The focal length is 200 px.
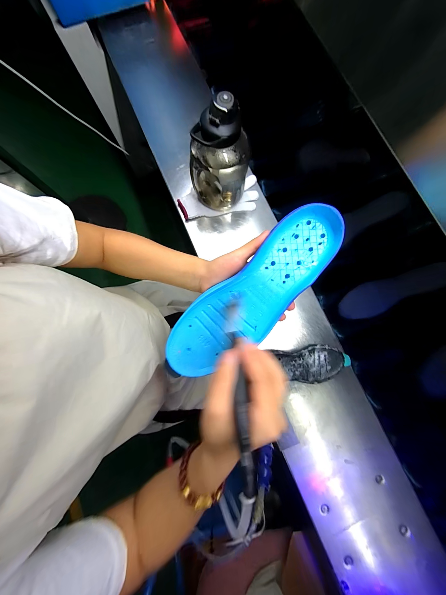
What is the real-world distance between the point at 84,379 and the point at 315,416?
19.38 inches

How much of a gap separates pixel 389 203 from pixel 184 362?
0.645 metres

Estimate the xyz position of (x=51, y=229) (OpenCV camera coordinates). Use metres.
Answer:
(-0.186, -0.074, 0.220)

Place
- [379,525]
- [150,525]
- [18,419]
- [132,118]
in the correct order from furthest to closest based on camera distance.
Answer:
1. [132,118]
2. [379,525]
3. [150,525]
4. [18,419]

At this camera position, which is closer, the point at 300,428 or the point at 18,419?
the point at 18,419

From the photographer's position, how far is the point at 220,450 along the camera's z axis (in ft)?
0.585

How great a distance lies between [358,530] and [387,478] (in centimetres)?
12.8

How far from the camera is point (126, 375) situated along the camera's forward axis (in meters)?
0.235

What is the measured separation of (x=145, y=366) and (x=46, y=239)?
178 mm

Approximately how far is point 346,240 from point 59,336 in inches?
25.77

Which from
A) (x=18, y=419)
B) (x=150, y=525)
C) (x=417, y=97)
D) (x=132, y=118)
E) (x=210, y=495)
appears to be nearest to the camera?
(x=18, y=419)

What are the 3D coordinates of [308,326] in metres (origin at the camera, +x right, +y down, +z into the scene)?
(0.215, 0.072, 0.508)

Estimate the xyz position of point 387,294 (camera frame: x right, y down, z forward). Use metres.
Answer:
(0.416, -0.007, 0.511)

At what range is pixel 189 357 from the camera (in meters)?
0.275

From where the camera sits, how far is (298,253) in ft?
0.883

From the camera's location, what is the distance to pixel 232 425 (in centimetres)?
17.1

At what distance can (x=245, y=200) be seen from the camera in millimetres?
562

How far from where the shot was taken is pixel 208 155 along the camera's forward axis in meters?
0.426

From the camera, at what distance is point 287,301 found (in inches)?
10.58

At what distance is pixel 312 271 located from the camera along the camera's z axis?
0.263 metres

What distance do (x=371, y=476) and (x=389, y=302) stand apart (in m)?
0.409

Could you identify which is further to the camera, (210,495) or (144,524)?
(144,524)
